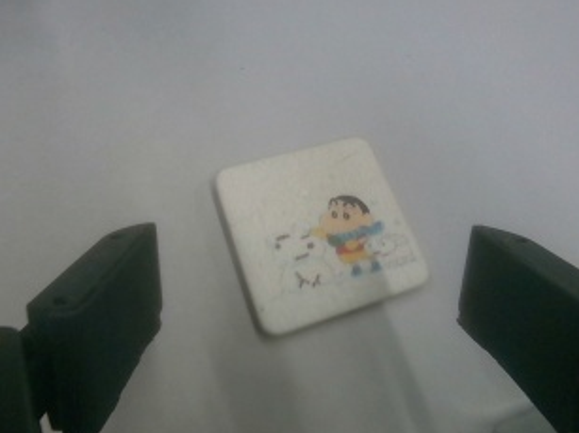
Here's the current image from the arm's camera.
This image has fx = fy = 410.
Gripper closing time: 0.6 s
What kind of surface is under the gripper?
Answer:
It is a plain, pale grey or whitish surface.
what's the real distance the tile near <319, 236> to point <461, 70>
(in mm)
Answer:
102
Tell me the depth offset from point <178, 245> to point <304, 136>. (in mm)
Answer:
22
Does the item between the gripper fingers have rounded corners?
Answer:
Yes, its corners are rounded.
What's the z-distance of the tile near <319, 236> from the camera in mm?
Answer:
142
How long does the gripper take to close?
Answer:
The gripper takes 0.6 s to close.
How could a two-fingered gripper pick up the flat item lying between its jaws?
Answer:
Lower the jaws to the surface and close them gently on two opposite edges of the item.
